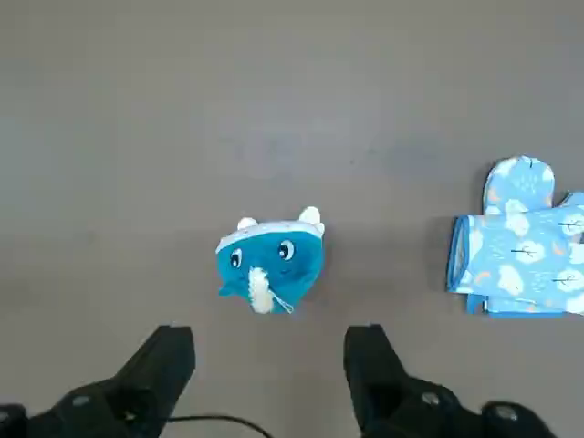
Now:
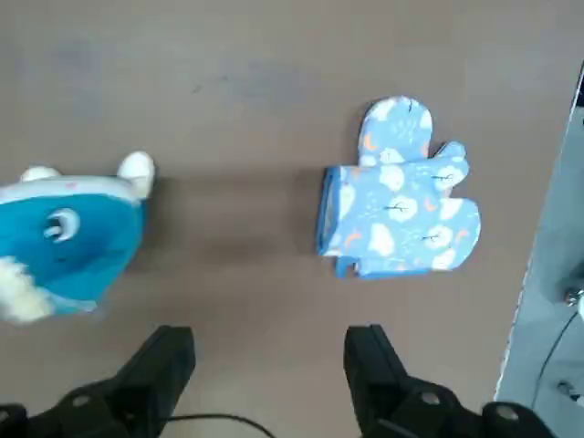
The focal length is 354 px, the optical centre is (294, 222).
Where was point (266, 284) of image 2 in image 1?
[403, 316]
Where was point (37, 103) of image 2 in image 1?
[249, 176]
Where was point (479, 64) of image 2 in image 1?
out of view
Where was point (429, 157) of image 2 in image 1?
[553, 206]
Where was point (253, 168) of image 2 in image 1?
[393, 218]
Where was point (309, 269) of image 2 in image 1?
[441, 305]
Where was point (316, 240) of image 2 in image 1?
[447, 279]
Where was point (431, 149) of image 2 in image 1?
[554, 199]
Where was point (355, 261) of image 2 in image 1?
[484, 300]
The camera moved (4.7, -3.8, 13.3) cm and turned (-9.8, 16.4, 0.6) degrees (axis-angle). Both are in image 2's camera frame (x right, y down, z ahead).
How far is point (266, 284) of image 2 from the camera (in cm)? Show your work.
Same point in image 1: (403, 316)
Lens distortion: small
Corrected for the turn = (403, 316) rotated by (9.8, -16.4, -0.6) degrees = (297, 250)
Shift in y = 250 - 284 = -34 px
Pixels from centre = 250 - 222 = 28 px
Depth = (focal length × move down - pixels from centre × move ahead) / shift = (354 × (-3.8) - 28 × 13.3) / (-34) = (-1345.2 - 372.4) / (-34) = -1717.6 / (-34) = 50.5 cm
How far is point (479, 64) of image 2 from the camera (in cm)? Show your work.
Same point in image 1: out of view, so can't triangulate
Estimated depth ≈ 50.0 cm
